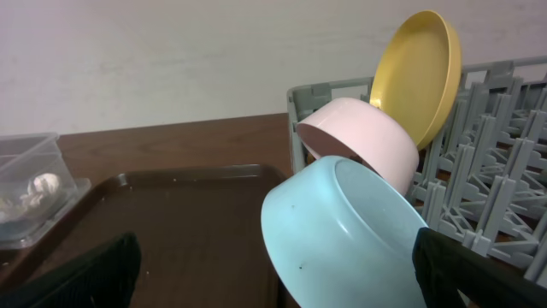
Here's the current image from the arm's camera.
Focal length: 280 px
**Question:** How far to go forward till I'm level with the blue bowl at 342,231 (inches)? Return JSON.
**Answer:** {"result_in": 1.1}

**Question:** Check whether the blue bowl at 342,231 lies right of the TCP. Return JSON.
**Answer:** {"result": true}

